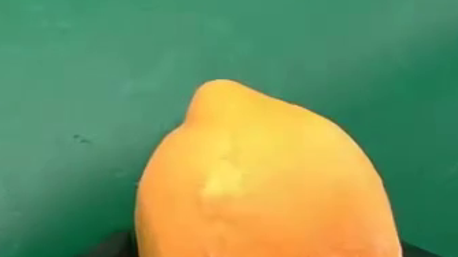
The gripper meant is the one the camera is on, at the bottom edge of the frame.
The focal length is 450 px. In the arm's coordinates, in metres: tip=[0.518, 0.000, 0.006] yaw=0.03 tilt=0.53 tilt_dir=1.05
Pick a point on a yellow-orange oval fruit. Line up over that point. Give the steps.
Yellow-orange oval fruit: pixel (271, 254)
Spot straight below the gripper: (240, 254)
Error right in the picture ~ -0.009 m, after correcting for the viewing angle (in raw pixels, the point is right of the landing spot)
Error up in the picture ~ 0.002 m
Picture right, in the arm's axes = (cos(yaw), sin(yaw)) = (cos(0.03), sin(0.03)) = (1.000, 0.030)
Picture up, in the arm's axes = (-sin(yaw), cos(yaw)) = (-0.030, 1.000)
Move = error right * picture right + error up * picture up = -0.009 * (1.000, 0.030) + 0.002 * (-0.030, 1.000) = (-0.009, 0.002) m
New position = tip + move = (0.518, 0.000) + (-0.009, 0.002) = (0.509, 0.002) m
Distance to move = sqrt((-0.009)**2 + 0.002**2) = 0.009 m
Lined up to begin with (within 0.02 m)? 0.009 < 0.02, so yes
